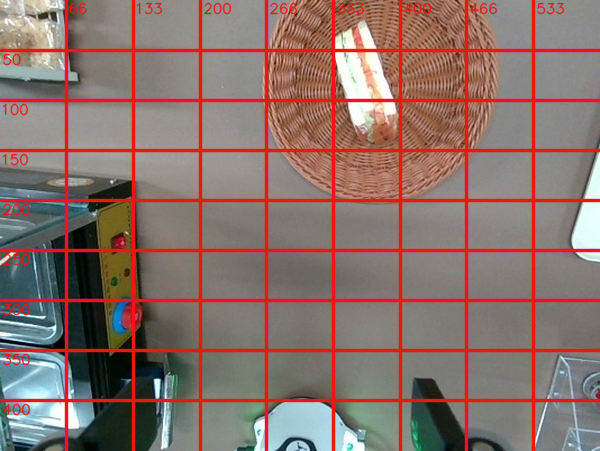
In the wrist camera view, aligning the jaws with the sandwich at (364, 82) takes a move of 0.07 meters to the right and 0.18 meters up.
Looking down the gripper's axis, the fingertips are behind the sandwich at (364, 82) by 0.38 meters.
